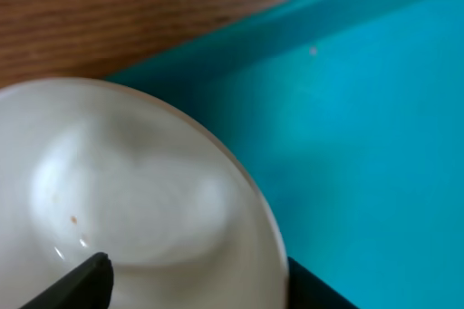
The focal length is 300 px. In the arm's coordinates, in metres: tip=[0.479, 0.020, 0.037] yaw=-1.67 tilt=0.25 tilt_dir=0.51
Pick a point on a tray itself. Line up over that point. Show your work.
Tray itself: at (333, 85)
Where the gripper would land: (202, 225)
Error right in the picture: about 0.047 m
Error up in the picture: about 0.058 m
Picture right, in the arm's axes = (cos(yaw), sin(yaw)) = (cos(-1.67), sin(-1.67)) = (-0.099, -0.995)
Picture up, in the arm's axes = (-sin(yaw), cos(yaw)) = (0.995, -0.099)
Move = error right * picture right + error up * picture up = 0.047 * (-0.099, -0.995) + 0.058 * (0.995, -0.099) = (0.053, -0.053) m
Goal = tip + move = (0.479, 0.020) + (0.053, -0.053) = (0.532, -0.033) m
Length of the move = sqrt(0.053^2 + (-0.053)^2) = 0.075 m
Lined up before the move (within 0.02 m)? 0.075 >= 0.02, so no
